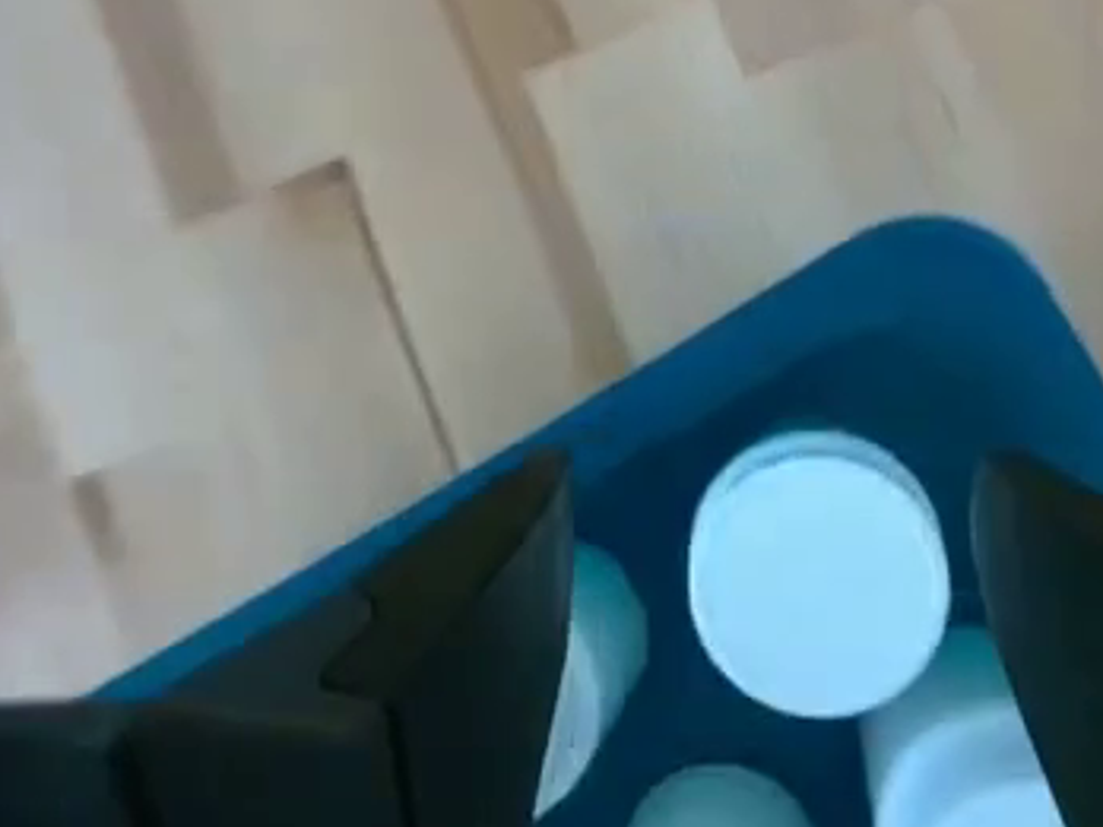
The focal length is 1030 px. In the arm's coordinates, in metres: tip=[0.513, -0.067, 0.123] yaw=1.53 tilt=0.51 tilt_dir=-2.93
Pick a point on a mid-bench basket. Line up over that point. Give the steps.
Mid-bench basket: at (914, 270)
Where the gripper would land: (794, 486)
Gap right in the picture ≈ 0.023 m
Gap up in the picture ≈ 0.043 m
Picture right, in the arm's axes = (cos(yaw), sin(yaw)) = (cos(1.53), sin(1.53)) = (0.041, 0.999)
Picture up, in the arm's axes = (-sin(yaw), cos(yaw)) = (-0.999, 0.041)
Move = gap right · picture right + gap up · picture up = 0.023 · (0.041, 0.999) + 0.043 · (-0.999, 0.041) = (-0.042, 0.025) m
Target = tip + move = (0.513, -0.067) + (-0.042, 0.025) = (0.471, -0.042) m
Length of the move = √((-0.042)² + 0.025²) = 0.049 m
Lined up before moving (within 0.02 m)? 0.049 ≥ 0.02, so no
